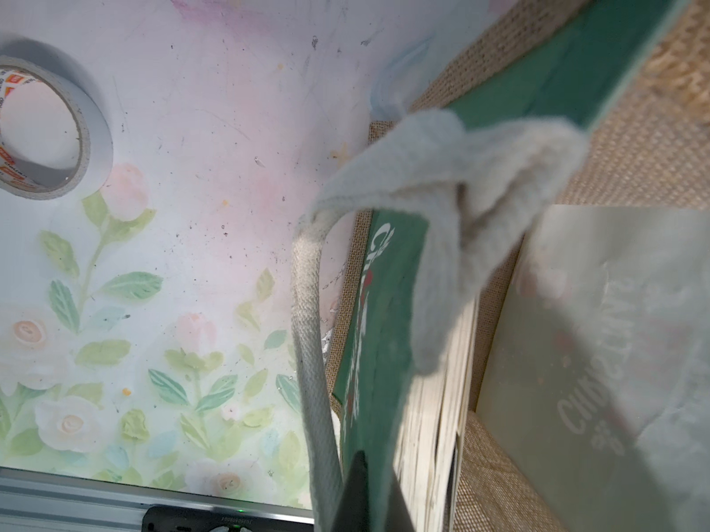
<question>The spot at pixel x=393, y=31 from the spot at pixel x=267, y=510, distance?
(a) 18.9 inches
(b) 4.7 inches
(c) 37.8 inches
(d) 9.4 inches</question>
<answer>a</answer>
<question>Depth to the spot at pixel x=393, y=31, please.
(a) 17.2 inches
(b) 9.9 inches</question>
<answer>b</answer>
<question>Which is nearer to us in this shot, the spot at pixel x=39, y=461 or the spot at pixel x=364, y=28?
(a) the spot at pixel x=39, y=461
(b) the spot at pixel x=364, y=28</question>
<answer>b</answer>
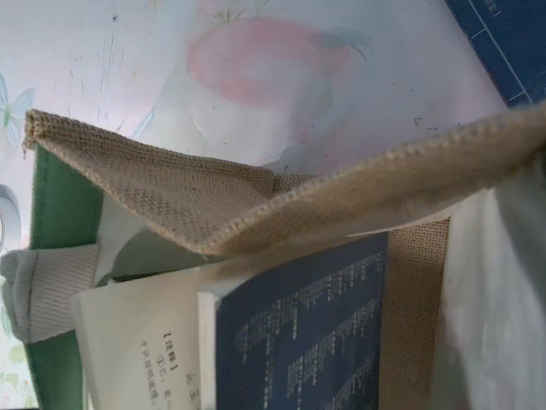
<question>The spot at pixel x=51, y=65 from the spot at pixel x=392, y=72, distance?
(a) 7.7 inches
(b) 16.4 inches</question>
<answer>b</answer>
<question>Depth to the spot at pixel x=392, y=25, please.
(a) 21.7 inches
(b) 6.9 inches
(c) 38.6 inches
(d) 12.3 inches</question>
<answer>d</answer>
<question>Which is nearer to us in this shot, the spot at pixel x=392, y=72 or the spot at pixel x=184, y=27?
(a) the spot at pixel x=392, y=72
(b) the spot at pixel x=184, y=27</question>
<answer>a</answer>
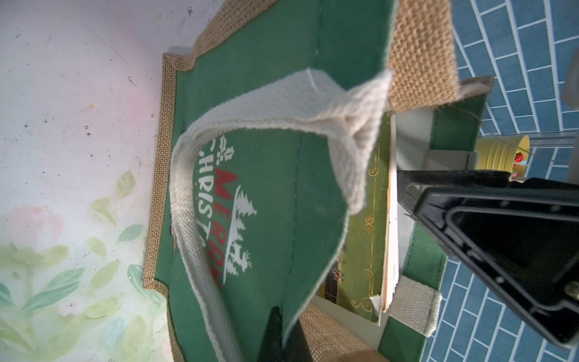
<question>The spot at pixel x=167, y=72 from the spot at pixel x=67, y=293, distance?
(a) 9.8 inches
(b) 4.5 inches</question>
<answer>a</answer>
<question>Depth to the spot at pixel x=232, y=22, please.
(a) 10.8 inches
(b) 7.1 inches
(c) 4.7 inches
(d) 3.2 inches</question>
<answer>c</answer>
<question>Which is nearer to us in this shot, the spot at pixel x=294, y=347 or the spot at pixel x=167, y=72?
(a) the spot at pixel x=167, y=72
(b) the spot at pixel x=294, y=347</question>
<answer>b</answer>
